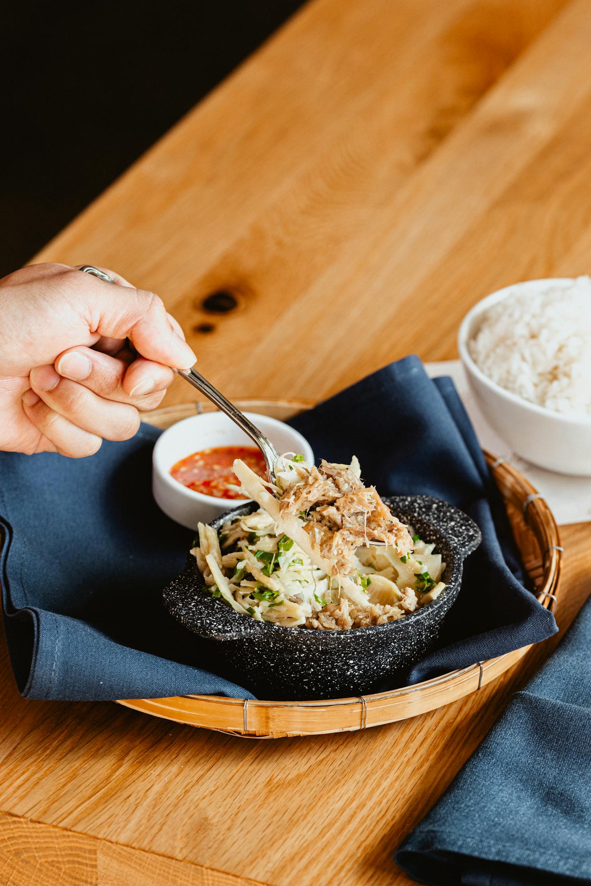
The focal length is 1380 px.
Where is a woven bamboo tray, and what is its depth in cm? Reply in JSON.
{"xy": [370, 705], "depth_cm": 69.2}
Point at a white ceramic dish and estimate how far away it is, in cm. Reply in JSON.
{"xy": [208, 439], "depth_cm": 90.0}
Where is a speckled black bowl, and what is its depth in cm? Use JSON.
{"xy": [329, 649], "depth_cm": 69.1}
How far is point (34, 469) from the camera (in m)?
0.838
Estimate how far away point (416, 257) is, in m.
1.123
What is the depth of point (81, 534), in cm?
83.2
